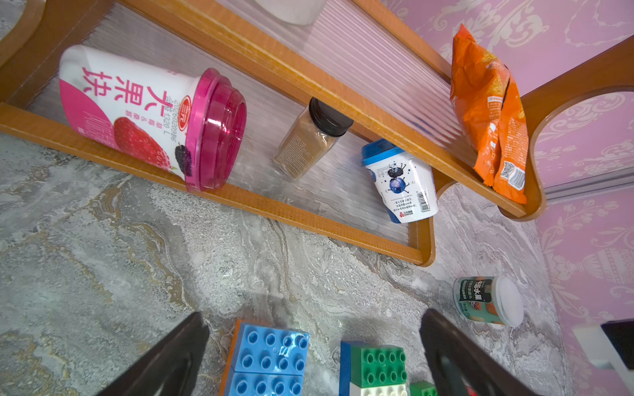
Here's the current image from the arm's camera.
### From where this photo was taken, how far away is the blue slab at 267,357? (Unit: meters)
0.189 meters

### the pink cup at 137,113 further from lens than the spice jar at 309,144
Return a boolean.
false

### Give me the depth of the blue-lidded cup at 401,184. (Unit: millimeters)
297 millimeters

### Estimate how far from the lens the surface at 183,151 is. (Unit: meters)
0.168 meters

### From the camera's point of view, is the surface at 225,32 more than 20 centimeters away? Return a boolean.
false

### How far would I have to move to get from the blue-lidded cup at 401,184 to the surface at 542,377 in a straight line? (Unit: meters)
0.518 meters

